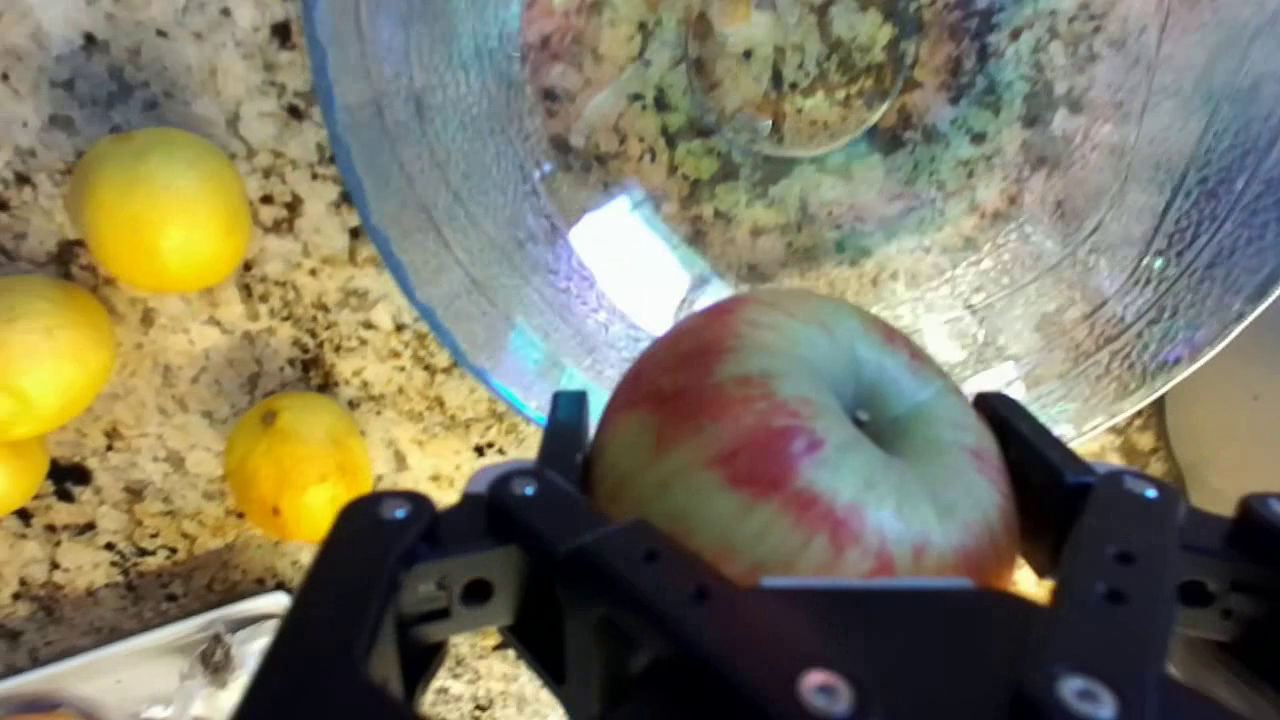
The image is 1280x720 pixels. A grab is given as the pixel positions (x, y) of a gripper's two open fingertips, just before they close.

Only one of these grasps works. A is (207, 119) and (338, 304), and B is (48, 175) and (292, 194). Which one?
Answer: B

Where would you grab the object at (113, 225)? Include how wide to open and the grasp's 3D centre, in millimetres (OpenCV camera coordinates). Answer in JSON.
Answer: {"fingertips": [[103, 100], [242, 300]], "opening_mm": 83, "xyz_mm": [-178, -59, 280]}

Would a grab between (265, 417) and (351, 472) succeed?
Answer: No

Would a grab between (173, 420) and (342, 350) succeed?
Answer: No

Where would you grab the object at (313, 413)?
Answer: [[240, 385], [355, 514]]

